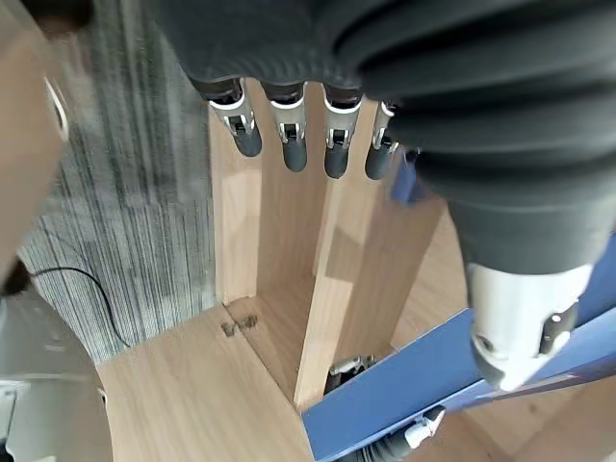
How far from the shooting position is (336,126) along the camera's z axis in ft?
0.49

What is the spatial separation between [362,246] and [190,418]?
539 mm

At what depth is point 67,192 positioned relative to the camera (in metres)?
0.59

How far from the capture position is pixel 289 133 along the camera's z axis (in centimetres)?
16.3

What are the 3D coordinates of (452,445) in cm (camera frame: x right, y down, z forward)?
(29.7, 42.6, 65.3)

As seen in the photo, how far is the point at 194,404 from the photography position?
0.69m

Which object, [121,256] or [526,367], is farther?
[121,256]

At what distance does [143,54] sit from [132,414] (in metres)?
0.74

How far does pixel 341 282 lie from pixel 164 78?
1.739 ft

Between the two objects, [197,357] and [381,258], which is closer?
[381,258]

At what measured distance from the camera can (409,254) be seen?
641 millimetres

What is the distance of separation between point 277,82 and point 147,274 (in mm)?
833

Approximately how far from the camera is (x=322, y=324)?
0.55m

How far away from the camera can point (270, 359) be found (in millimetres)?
777

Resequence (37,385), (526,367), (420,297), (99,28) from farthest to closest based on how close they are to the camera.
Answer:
(420,297)
(99,28)
(37,385)
(526,367)

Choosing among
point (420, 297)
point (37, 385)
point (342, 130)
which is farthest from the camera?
point (420, 297)

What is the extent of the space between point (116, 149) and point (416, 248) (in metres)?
0.65

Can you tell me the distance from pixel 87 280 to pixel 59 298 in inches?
2.56

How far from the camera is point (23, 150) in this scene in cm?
20.9

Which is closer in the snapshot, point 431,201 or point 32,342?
point 32,342

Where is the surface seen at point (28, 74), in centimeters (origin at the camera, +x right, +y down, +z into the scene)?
(-19.6, -11.9, 20.2)

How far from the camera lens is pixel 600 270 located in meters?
0.15

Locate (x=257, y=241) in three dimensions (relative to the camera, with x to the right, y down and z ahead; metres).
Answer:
(-0.166, -0.021, 0.861)
